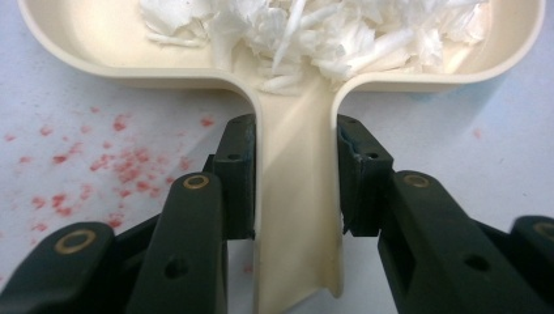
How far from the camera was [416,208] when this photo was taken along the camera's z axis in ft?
0.20

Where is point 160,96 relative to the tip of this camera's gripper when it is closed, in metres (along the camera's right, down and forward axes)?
(-0.050, -0.019, 0.001)

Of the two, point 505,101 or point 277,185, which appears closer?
point 277,185

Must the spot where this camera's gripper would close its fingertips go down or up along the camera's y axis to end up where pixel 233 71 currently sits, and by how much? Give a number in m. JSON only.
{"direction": "up", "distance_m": 0.026}

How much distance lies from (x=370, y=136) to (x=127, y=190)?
8.8cm

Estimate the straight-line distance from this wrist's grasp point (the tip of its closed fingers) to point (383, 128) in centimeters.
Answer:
4.0

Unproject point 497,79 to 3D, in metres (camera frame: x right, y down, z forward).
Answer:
(0.095, -0.034, 0.122)

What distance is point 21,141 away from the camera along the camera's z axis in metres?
0.10

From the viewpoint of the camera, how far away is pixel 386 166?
2.81 inches

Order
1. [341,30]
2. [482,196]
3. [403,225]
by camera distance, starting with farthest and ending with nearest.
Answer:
[482,196], [341,30], [403,225]

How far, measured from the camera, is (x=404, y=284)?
0.06m

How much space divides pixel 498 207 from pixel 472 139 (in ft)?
0.10

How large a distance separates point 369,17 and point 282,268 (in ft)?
0.28

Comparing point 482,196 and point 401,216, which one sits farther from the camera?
point 482,196

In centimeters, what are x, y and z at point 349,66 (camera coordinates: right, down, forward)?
(2.3, -2.9, 9.0)

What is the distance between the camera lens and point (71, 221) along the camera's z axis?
0.10 m

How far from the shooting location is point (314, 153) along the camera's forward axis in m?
0.10

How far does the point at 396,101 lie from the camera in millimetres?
117

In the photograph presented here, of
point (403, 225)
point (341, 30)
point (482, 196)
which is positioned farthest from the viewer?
point (482, 196)

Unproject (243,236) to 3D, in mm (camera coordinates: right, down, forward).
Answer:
(-9, 21, 75)

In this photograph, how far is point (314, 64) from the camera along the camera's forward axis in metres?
0.10

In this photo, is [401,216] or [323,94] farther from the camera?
[323,94]

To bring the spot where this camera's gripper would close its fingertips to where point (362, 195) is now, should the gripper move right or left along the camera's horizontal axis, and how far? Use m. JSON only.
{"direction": "right", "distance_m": 0.017}

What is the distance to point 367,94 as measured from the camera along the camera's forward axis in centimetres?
11.5

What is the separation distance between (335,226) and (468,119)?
80mm

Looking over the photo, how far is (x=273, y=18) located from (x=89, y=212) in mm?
95

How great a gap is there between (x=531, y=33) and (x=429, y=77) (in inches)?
1.47
